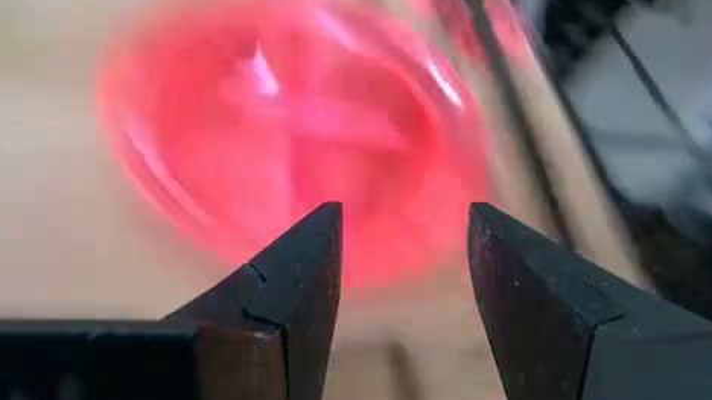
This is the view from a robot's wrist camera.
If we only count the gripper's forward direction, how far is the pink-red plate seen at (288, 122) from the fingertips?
approximately 11.7 cm
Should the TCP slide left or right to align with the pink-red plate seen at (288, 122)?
left
